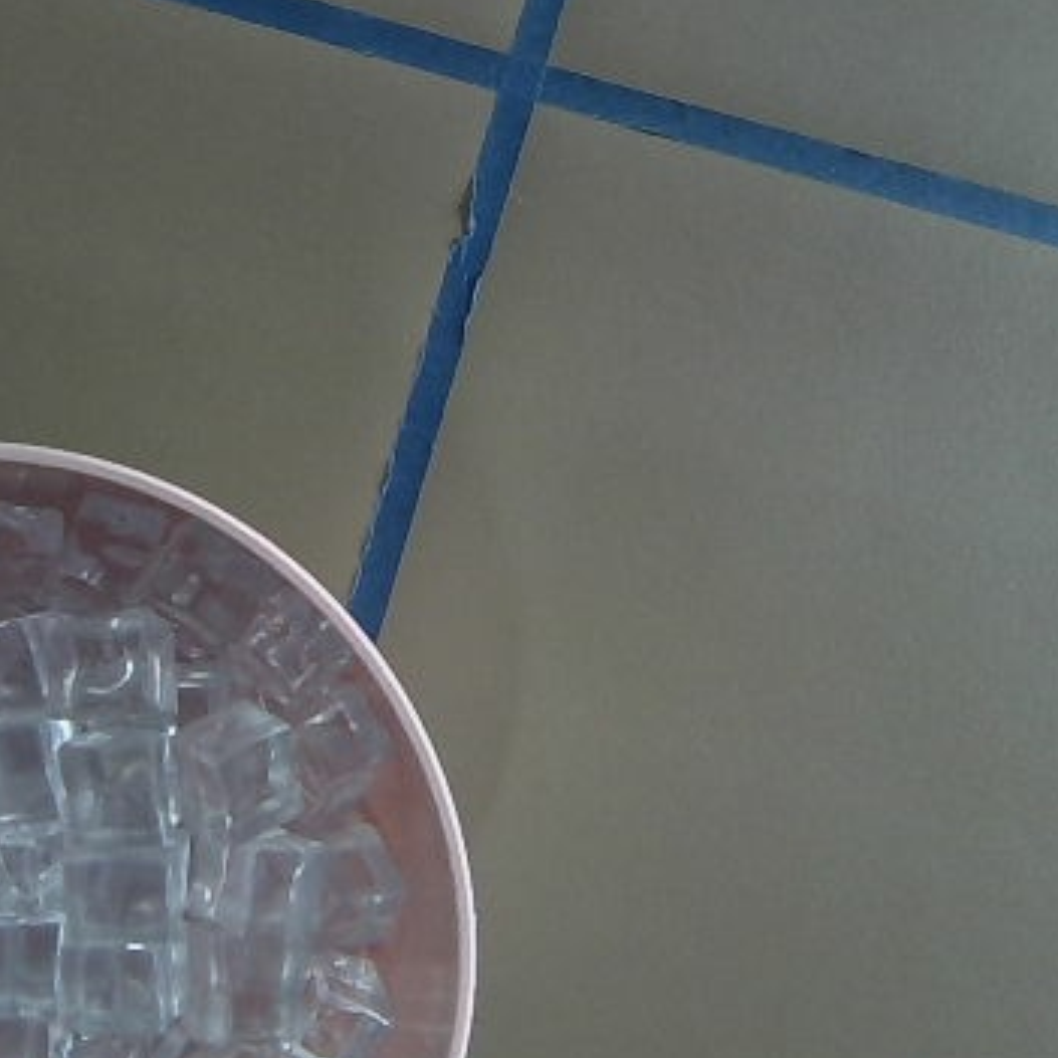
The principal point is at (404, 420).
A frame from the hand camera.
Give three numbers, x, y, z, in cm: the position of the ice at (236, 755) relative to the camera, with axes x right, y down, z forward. (-3.8, 7.6, 31.5)
